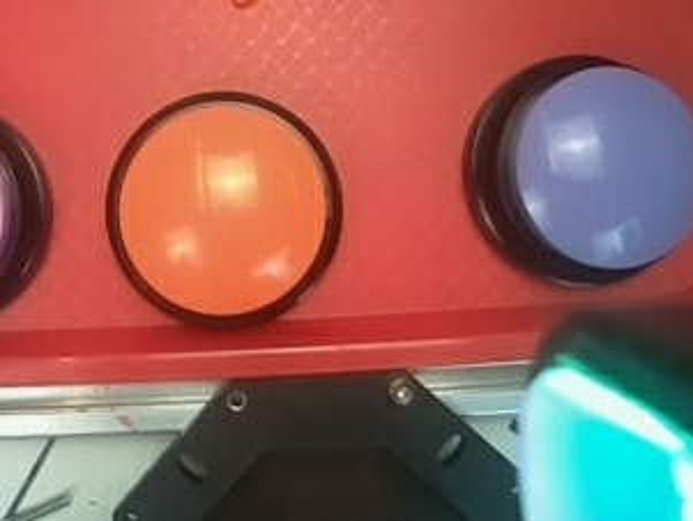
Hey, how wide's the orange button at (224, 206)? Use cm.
The orange button at (224, 206): about 8.0 cm.
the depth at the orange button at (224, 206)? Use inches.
Roughly 10.0 in.
